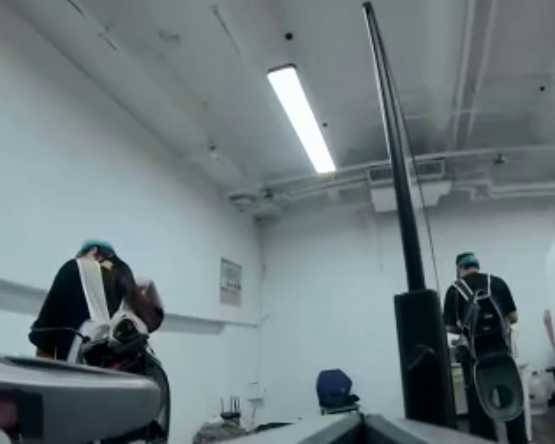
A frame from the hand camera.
<question>i need the depth for the spot at pixel column 175, row 191
Give it in cm. No need to be exact. Say it as you would aloud.</question>
<answer>Two hundred ninety centimetres</answer>
<question>What's the length of the vector from the spot at pixel column 152, row 83 to the spot at pixel column 478, row 228 (cm)? No need to be exact. Say it as you would aloud.</question>
<answer>Three hundred seventy-three centimetres</answer>
<question>Say the depth of the spot at pixel column 284, row 127. Give it in cm. No need to be exact. Say it as you would aloud.</question>
<answer>Two hundred ninety-one centimetres</answer>
<question>What's the camera depth reading for the spot at pixel column 152, row 83 (cm)? No need to be exact. Say it as you would aloud.</question>
<answer>Two hundred twenty centimetres</answer>
<question>distance from camera to the spot at pixel column 478, row 228 (cm)? No need to be exact. Say it as you would aloud.</question>
<answer>Two hundred seventy-two centimetres</answer>
